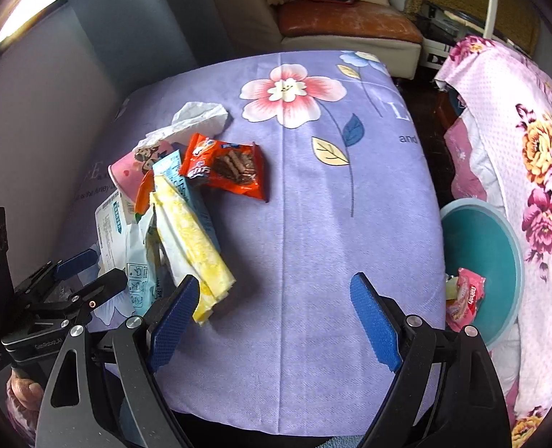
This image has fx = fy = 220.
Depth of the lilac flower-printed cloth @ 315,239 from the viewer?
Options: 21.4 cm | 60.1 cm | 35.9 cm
21.4 cm

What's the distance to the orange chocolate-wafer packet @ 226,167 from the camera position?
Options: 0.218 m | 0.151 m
0.218 m

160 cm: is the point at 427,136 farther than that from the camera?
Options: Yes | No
No

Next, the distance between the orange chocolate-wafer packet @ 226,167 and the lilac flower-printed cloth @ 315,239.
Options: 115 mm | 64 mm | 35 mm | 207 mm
115 mm

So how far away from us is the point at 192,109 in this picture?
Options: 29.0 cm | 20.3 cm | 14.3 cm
29.0 cm

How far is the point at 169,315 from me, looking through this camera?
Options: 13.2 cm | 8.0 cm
8.0 cm

